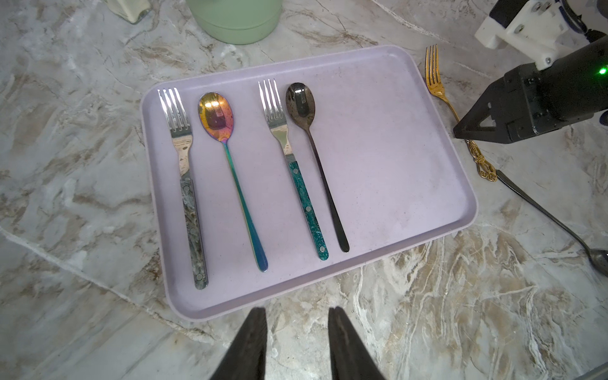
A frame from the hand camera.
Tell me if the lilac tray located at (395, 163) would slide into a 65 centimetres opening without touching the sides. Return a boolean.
true
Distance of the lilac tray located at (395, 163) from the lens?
28.5 centimetres
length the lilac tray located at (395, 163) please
38.8 centimetres
